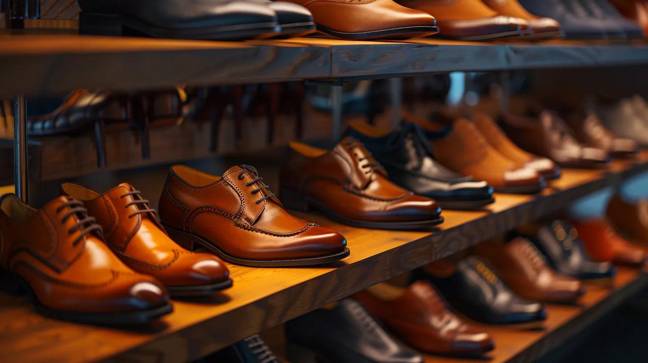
the leather dress shoe seen at (x=242, y=221) actual length: 0.28 metres
longest extent of the leather sole seen at (x=151, y=31): 0.26 metres
farther target (the dark navy leather shoe seen at (x=420, y=167), the shoe heel seen at (x=99, y=24)): the dark navy leather shoe
breadth of the dark navy leather shoe seen at (x=420, y=167): 0.09 metres
width of the metal support pole seen at (x=20, y=149): 0.02 metres
nearer item, the metal support pole seen at (x=20, y=149) vs the black shoelace seen at (x=80, y=221): the black shoelace
